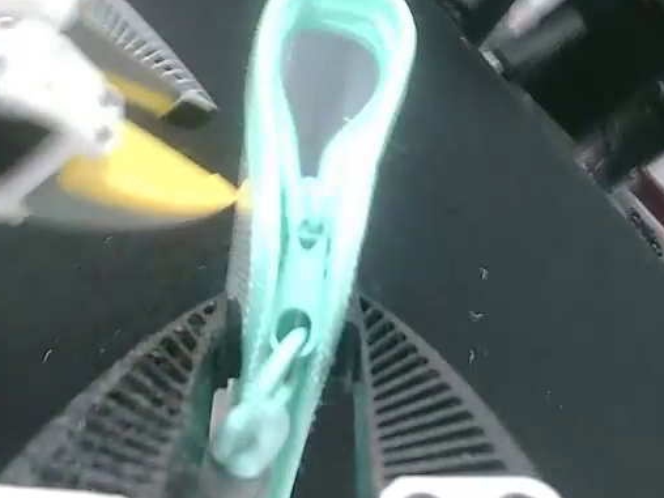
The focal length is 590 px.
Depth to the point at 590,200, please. 19.4 inches
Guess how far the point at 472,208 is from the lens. 17.2 inches
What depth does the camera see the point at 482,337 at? 15.4 inches
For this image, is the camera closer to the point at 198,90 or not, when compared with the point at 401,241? Yes
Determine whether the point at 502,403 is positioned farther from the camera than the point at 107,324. Yes
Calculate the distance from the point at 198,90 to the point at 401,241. 8.5 inches
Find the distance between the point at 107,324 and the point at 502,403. 9.3 inches
